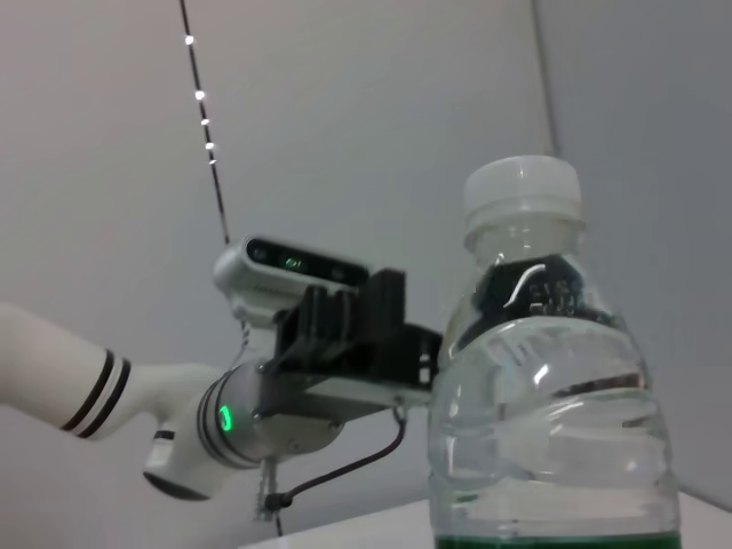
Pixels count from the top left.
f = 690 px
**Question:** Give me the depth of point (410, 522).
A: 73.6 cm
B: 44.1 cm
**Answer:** A

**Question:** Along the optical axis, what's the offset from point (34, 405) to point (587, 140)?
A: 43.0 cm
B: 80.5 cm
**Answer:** A

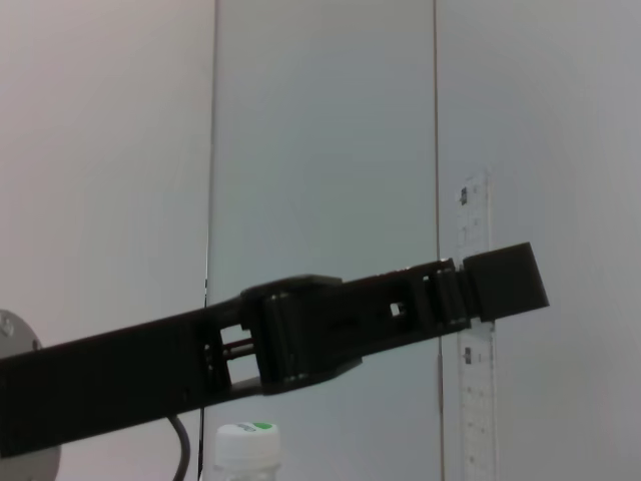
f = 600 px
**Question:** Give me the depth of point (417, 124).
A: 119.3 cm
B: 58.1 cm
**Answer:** B

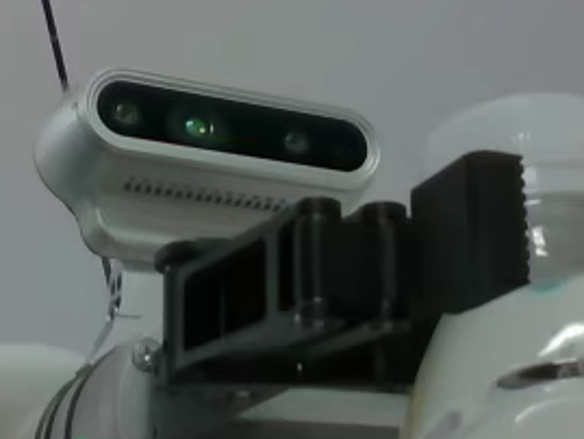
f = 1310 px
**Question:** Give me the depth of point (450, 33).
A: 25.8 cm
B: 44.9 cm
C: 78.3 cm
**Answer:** C

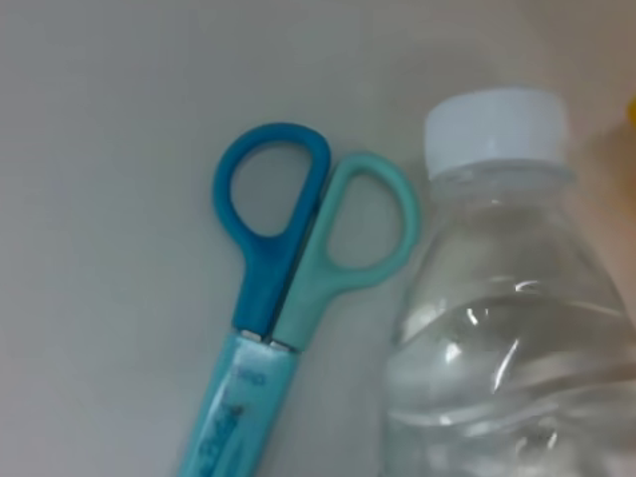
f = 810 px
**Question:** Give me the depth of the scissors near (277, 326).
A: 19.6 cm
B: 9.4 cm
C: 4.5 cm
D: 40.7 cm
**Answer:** A

